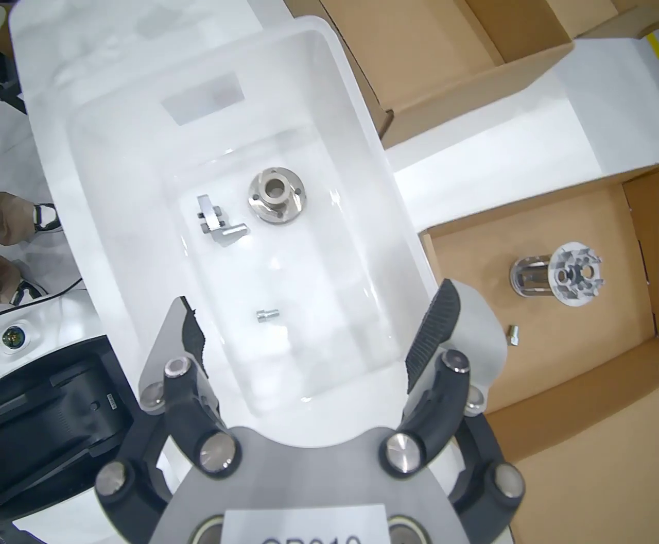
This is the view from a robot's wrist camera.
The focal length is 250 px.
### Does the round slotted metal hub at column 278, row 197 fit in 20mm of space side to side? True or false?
false

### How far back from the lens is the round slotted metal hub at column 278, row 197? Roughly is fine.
approximately 9in

